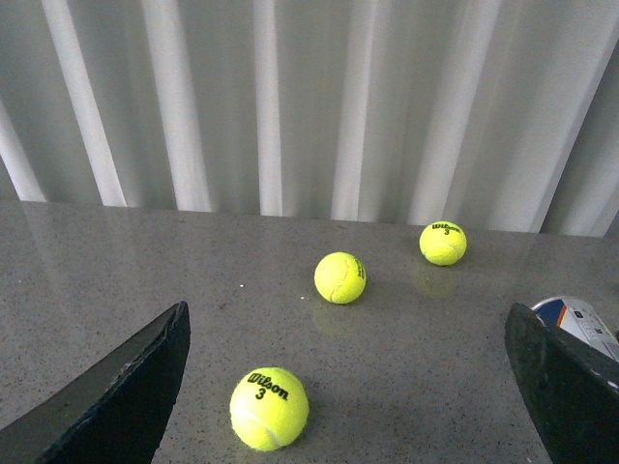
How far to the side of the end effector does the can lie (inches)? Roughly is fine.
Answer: 10 inches right
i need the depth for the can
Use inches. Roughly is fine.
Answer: 15 inches
